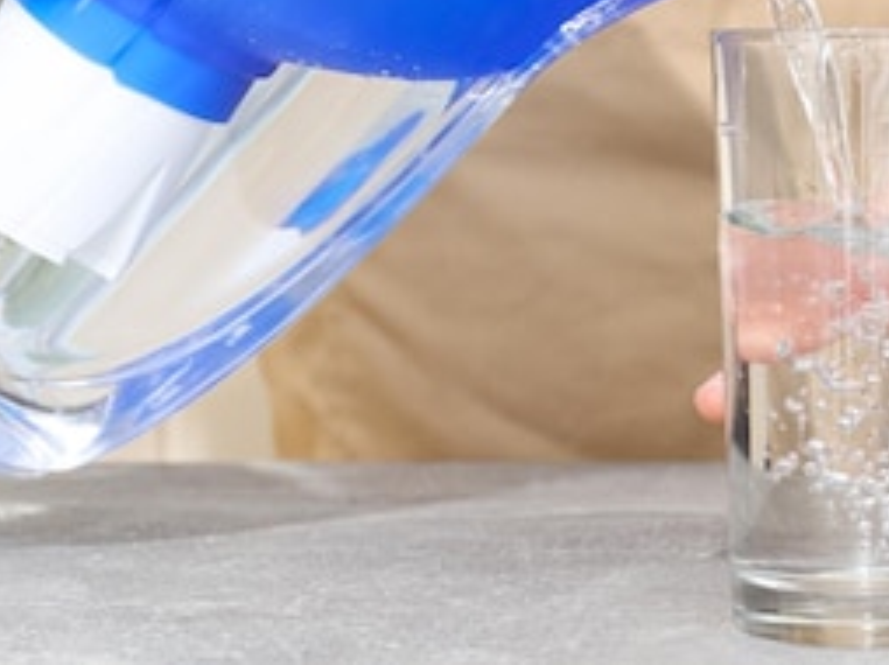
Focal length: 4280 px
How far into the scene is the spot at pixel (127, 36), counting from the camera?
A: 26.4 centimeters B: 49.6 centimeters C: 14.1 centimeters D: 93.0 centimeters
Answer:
D
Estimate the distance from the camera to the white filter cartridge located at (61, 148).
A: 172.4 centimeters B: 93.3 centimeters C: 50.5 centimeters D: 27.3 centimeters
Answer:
B
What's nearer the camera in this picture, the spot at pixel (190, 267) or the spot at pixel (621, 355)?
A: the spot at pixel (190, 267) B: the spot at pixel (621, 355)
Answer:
A
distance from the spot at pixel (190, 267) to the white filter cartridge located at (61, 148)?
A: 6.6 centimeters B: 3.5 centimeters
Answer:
A
